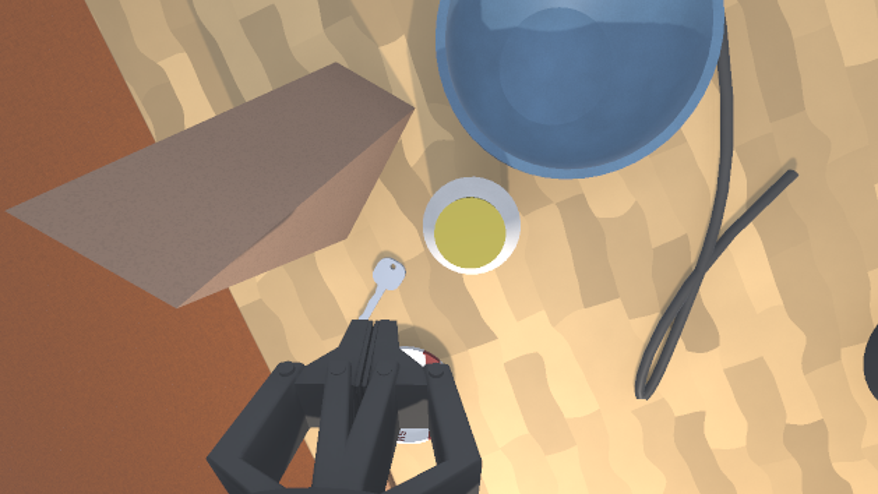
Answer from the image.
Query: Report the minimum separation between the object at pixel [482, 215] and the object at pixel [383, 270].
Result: 0.034 m
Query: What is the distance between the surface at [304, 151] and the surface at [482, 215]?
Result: 0.089 m
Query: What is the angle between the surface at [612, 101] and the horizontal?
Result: 35°
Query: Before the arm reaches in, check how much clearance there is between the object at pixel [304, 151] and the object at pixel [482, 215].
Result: 0.042 m
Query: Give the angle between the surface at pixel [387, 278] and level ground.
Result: 0°
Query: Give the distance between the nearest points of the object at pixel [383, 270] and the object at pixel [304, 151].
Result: 0.027 m
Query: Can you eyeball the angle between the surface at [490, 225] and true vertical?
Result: 90°
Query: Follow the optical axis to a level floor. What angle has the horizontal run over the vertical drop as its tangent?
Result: 10°
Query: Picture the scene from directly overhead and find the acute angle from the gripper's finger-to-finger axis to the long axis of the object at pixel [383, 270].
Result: 60°
